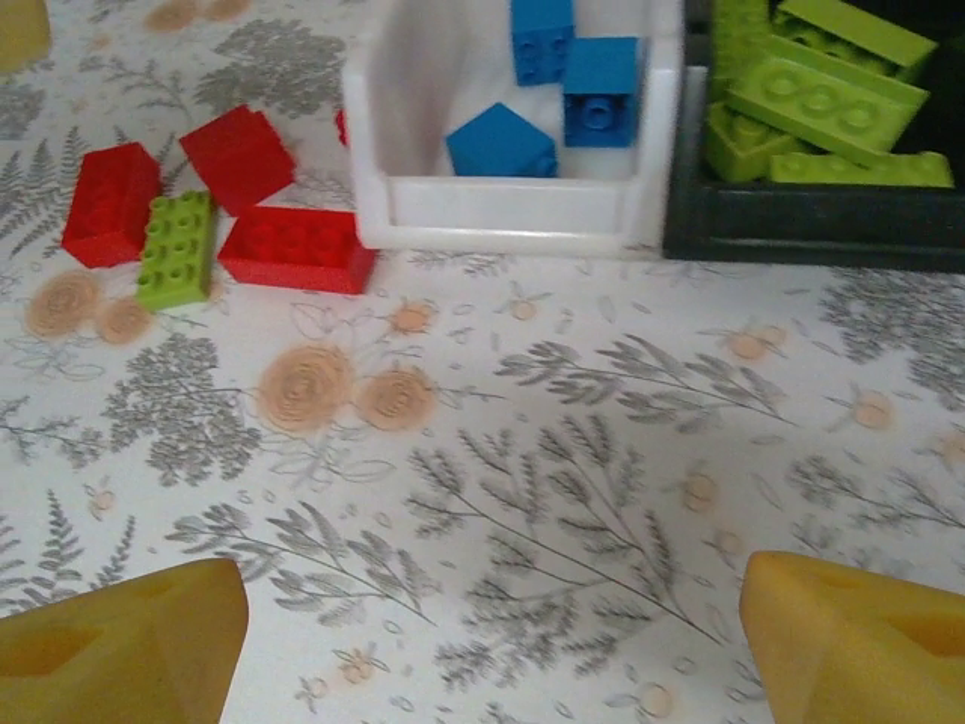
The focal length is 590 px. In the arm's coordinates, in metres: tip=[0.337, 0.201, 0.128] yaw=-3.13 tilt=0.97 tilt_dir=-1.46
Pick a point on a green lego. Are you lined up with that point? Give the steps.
Green lego: at (175, 257)
Spot straight below the gripper: (546, 645)
Error right in the picture ≈ -0.164 m
Error up in the picture ≈ 0.172 m
Picture right, in the arm's axes = (cos(yaw), sin(yaw)) = (cos(-3.13), sin(-3.13)) = (-1.000, -0.012)
Picture up, in the arm's axes = (-sin(yaw), cos(yaw)) = (0.012, -1.000)
Move = error right × picture right + error up × picture up = -0.164 × (-1.000, -0.012) + 0.172 × (0.012, -1.000) = (0.166, -0.170) m
New position = tip + move = (0.337, 0.201) + (0.166, -0.170) = (0.503, 0.031) m
Distance to move = √(0.166² + (-0.170)²) = 0.238 m
Lined up (within 0.02 m)? 0.238 ≥ 0.02, so no
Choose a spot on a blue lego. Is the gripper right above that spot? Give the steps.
Blue lego: at (498, 144)
Spot straight below the gripper: (546, 645)
Error right in the picture ≈ -0.005 m
Error up in the picture ≈ 0.191 m
Picture right, in the arm's axes = (cos(yaw), sin(yaw)) = (cos(-3.13), sin(-3.13)) = (-1.000, -0.012)
Picture up, in the arm's axes = (-sin(yaw), cos(yaw)) = (0.012, -1.000)
Move = error right × picture right + error up × picture up = -0.005 × (-1.000, -0.012) + 0.191 × (0.012, -1.000) = (0.007, -0.191) m
New position = tip + move = (0.337, 0.201) + (0.007, -0.191) = (0.344, 0.010) m
Distance to move = √(0.007² + (-0.191)²) = 0.191 m
Lined up (within 0.02 m)? 0.191 ≥ 0.02, so no
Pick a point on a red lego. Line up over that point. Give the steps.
Red lego: at (118, 181)
Spot straight below the gripper: (546, 645)
Error right in the picture ≈ -0.200 m
Error up in the picture ≈ 0.214 m
Picture right, in the arm's axes = (cos(yaw), sin(yaw)) = (cos(-3.13), sin(-3.13)) = (-1.000, -0.012)
Picture up, in the arm's axes = (-sin(yaw), cos(yaw)) = (0.012, -1.000)
Move = error right × picture right + error up × picture up = -0.200 × (-1.000, -0.012) + 0.214 × (0.012, -1.000) = (0.203, -0.212) m
New position = tip + move = (0.337, 0.201) + (0.203, -0.212) = (0.540, -0.011) m
Distance to move = √(0.203² + (-0.212)²) = 0.294 m
Lined up before the move (within 0.02 m)? 0.294 ≥ 0.02, so no
